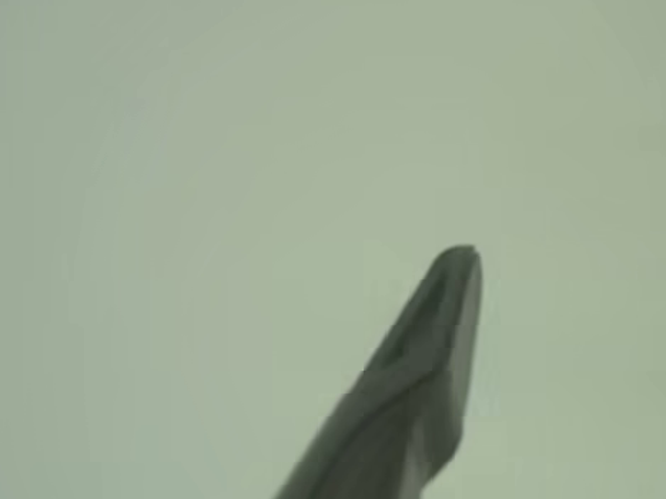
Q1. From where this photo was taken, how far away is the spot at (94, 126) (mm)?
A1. 570

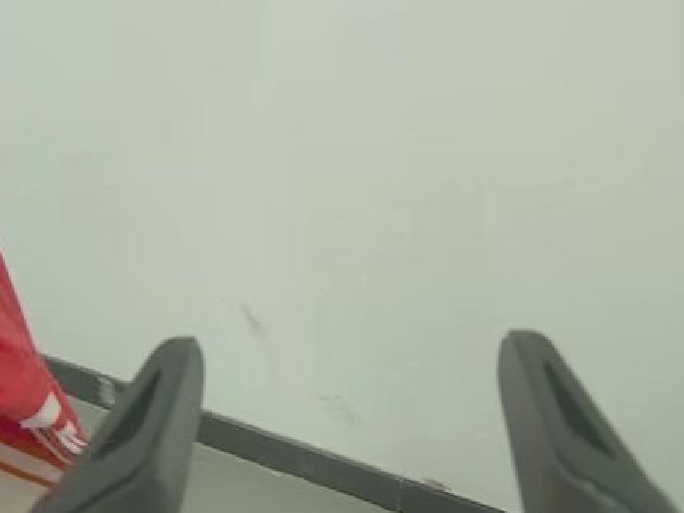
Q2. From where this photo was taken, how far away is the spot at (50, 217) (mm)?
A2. 724

